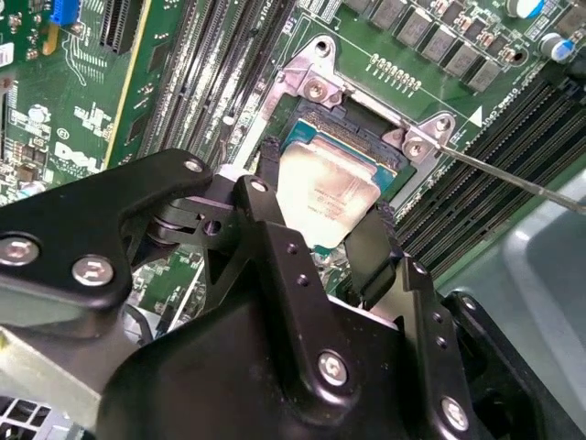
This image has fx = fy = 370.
Is the spot at pixel (x=112, y=257) nearer than 4 cm to the camera or not? Reply YES or NO.

NO.

Estimate the real-world distance between the spot at pixel (x=524, y=315) and the spot at pixel (x=247, y=321).

~13 cm.

Depth difference? the socket at pixel (x=349, y=134) vs. the spot at pixel (x=233, y=346).

~8 cm.

Let me know the depth of the spot at pixel (x=567, y=192).

~16 cm.

Determine the distance from the spot at pixel (x=577, y=240) to the socket at pixel (x=349, y=134).

~10 cm.

hey which is further back, the cpu at pixel (x=324, y=188) or the spot at pixel (x=247, y=321)

The cpu at pixel (x=324, y=188).

distance camera the spot at pixel (x=524, y=315)

~15 cm.

